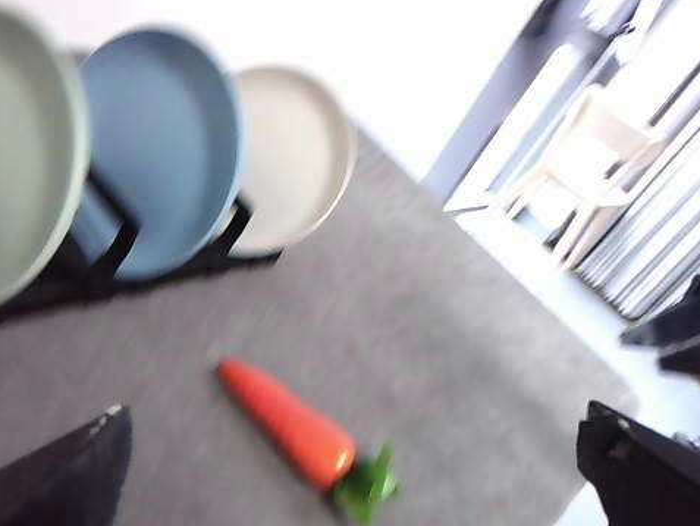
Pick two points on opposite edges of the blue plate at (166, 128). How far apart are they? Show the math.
True span ≈ 20.1 cm
Edges: (153, 30), (180, 263)
Span in pixels = √((180 - 153)² + (263 - 30)²) = 235 px
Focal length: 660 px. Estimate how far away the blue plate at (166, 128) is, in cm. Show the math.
Distance from the camera = focal length · true span / span in pixels = 660 · 20.1 / 235 = 56.5 cm
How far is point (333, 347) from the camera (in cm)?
65.5
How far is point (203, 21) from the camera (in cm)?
96.0
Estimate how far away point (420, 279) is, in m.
0.844
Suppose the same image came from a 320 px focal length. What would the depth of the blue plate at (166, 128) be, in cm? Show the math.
Distance from the camera = focal length · true span / span in pixels = 320 · 20.1 / 235 = 27.4 cm
